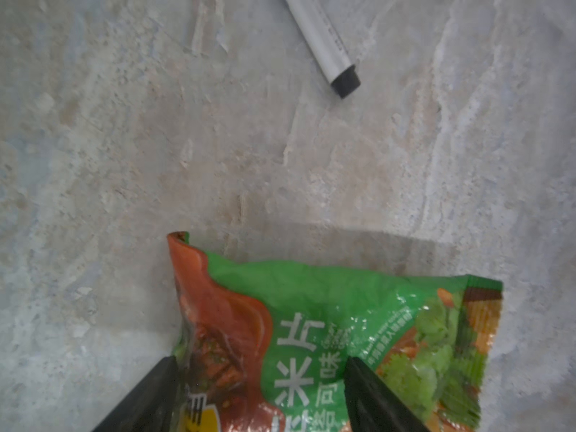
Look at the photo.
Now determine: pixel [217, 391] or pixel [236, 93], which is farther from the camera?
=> pixel [236, 93]
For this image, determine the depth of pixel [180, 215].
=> ~99 mm
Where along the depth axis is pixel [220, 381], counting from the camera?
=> ~73 mm
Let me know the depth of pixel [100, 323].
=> ~95 mm
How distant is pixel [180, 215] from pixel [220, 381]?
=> ~61 mm
